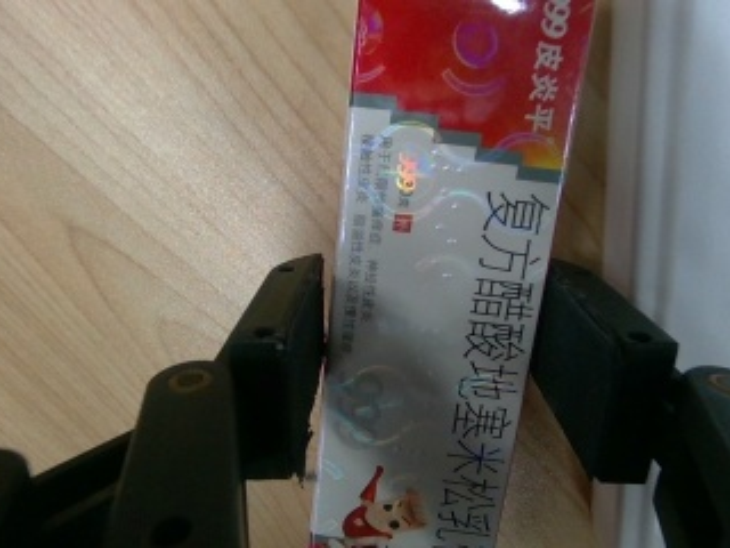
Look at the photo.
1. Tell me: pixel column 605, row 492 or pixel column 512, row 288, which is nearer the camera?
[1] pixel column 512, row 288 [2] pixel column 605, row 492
1
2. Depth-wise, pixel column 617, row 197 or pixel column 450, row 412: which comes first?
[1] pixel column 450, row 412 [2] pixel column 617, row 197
1
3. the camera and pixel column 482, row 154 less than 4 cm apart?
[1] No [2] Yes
1
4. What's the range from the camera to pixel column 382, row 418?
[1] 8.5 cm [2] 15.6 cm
1
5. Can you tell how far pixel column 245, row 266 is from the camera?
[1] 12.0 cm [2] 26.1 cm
1
